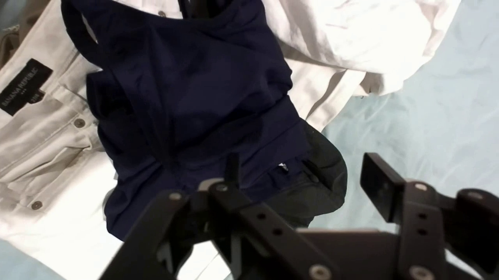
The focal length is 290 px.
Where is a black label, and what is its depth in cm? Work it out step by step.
Pixel: (25, 88)
Edge pixels: (6, 112), (46, 66)
Span in pixels = sqrt((46 - 6)^2 + (112 - 66)^2) = 61 px
Real span: about 5.5 cm
Depth = focal length * real span / span in pixels = 290 * 5.5 / 61 = 26.1 cm
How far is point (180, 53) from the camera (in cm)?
24.7
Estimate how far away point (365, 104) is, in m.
0.469
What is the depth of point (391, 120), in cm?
49.2
